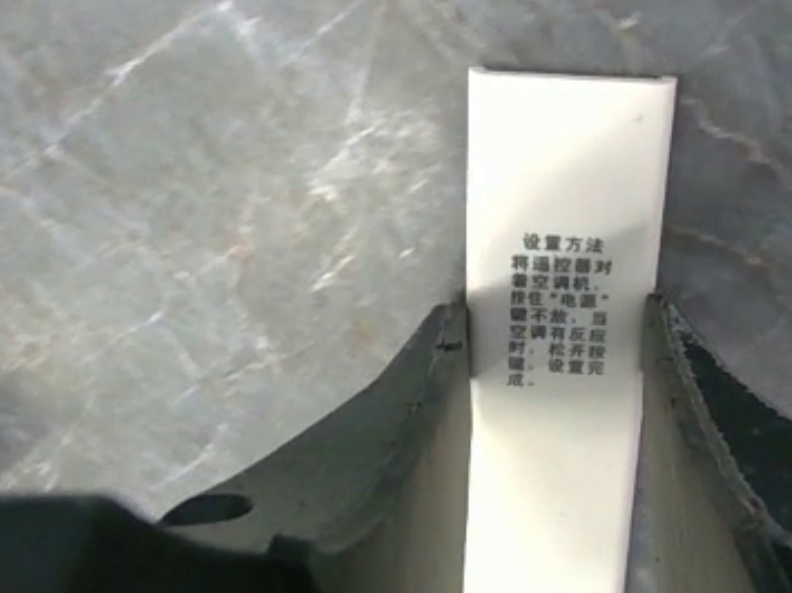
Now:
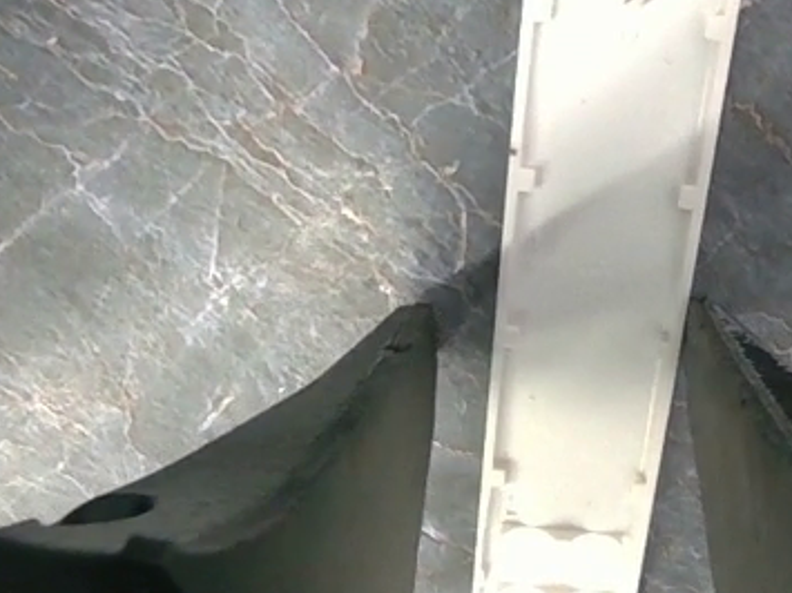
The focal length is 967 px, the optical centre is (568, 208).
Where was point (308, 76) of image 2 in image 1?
out of view
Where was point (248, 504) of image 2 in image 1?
on the gripper
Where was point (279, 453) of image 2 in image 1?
on the gripper
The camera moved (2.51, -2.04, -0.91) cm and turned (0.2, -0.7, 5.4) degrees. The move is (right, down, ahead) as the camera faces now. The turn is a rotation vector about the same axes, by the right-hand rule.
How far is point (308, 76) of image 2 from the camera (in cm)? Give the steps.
In image 1: out of view, so can't triangulate
Depth: about 13.9 cm
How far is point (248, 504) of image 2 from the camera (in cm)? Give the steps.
In image 1: it moves with the camera, so can't triangulate
Depth: about 7.3 cm
